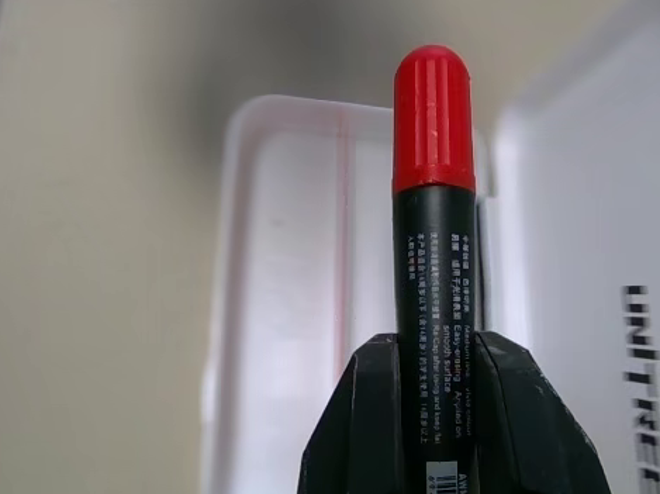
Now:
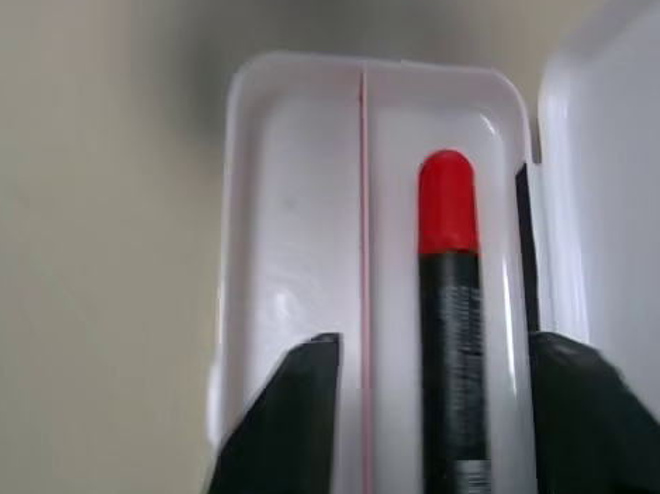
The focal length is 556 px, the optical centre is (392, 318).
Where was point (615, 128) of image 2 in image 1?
[554, 171]
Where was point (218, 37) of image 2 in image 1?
[220, 77]
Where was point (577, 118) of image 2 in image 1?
[525, 161]
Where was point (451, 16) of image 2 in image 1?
hidden
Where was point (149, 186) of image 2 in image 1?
[155, 205]
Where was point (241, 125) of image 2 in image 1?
[237, 155]
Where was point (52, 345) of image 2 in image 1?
[66, 340]
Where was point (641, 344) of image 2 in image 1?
[569, 350]
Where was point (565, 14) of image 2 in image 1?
[520, 69]
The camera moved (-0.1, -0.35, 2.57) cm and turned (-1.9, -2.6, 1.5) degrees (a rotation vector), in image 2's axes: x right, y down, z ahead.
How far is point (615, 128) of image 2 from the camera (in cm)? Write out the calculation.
In image 1: (554, 171)
Lens distortion: small
With the camera's turn undone = (554, 171) rotated by (1.9, 2.6, -1.5) degrees = (579, 144)
Disparity in x = 579 - 615 = -36 px
Pixels from centre = 579 - 392 = 187 px
Depth = (focal length * move right - pixels from centre * move ahead) / disparity = (556 * (-0.1) - 187 * 2.57) / (-36) = (-55.6 - 480.59) / (-36) = -536.19 / (-36) = 14.9 cm
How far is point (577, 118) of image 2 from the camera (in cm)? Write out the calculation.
In image 1: (525, 161)
Lens distortion: small
With the camera's turn undone = (525, 161) rotated by (1.9, 2.6, -1.5) degrees = (549, 135)
Disparity in x = 549 - 577 = -28 px
Pixels from centre = 549 - 392 = 157 px
Depth = (focal length * move right - pixels from centre * move ahead) / disparity = (556 * (-0.1) - 157 * 2.57) / (-28) = (-55.6 - 403.49) / (-28) = -459.09 / (-28) = 16.4 cm
